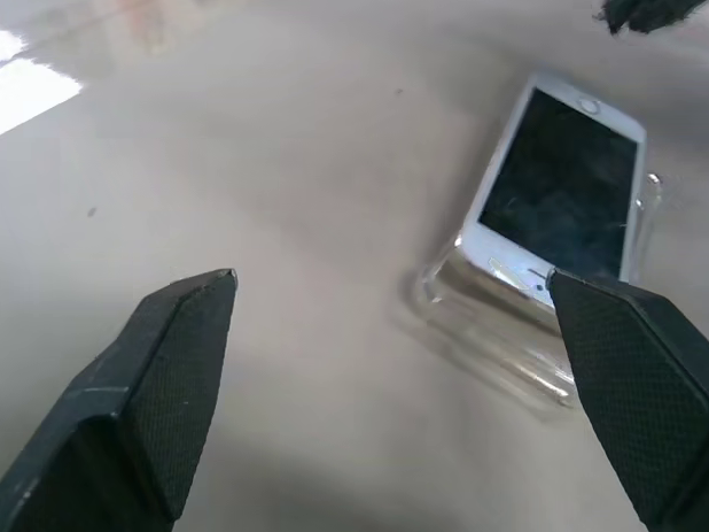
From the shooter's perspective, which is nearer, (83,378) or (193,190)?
(83,378)

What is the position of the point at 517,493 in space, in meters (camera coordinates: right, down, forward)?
(0.039, 0.054, 0.106)

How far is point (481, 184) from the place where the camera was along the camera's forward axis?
159 millimetres

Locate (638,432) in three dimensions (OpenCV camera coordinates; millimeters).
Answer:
(45, 26, 70)

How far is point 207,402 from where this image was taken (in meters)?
0.084

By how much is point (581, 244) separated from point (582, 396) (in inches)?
3.04

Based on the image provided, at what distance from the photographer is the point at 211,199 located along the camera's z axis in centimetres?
14.2

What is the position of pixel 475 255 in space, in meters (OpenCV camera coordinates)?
(0.037, -0.003, 0.139)

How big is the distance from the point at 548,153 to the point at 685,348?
130mm

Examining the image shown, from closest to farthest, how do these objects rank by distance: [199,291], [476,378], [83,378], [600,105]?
[83,378] < [199,291] < [476,378] < [600,105]

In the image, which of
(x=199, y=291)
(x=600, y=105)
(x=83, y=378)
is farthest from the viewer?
(x=600, y=105)

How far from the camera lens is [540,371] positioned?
0.129 meters

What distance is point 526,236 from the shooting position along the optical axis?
0.148 meters

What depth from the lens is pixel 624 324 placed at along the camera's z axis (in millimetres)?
73

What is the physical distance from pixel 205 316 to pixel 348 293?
5.4 cm

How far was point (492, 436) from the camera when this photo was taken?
4.49 inches

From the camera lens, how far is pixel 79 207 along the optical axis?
0.434 ft

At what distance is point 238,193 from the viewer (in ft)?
0.480

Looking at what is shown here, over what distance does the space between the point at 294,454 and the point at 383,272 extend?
6.0 centimetres

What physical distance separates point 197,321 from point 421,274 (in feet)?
0.260

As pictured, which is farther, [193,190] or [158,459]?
[193,190]
